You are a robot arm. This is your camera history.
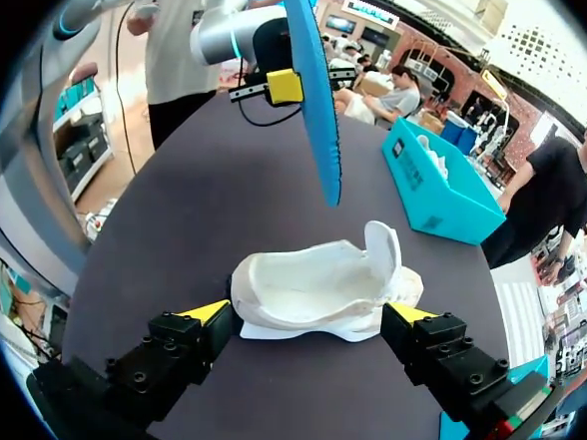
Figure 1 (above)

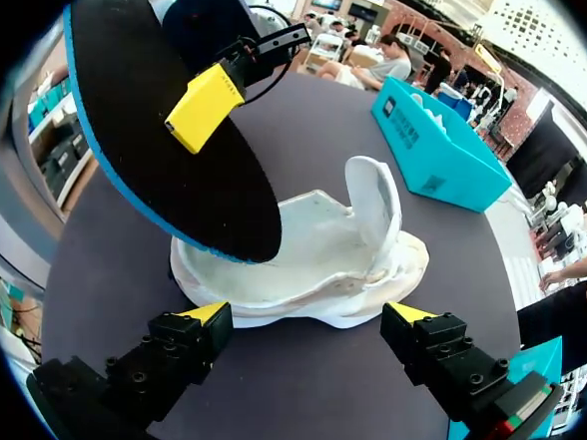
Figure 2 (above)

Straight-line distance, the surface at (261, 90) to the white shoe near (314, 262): 531mm.
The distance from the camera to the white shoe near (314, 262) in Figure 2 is 197mm.
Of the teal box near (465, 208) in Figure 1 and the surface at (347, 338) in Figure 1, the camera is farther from the teal box near (465, 208) in Figure 1.
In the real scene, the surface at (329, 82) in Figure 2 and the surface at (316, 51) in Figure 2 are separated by 3150mm, point to point.
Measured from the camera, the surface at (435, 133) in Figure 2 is 299mm away.
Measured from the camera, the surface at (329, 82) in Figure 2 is 672mm away.
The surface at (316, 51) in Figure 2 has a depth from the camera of 2734mm.
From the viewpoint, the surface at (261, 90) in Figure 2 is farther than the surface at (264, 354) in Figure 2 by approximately 328mm.
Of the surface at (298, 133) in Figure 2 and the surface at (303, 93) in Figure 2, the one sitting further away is the surface at (303, 93) in Figure 2.
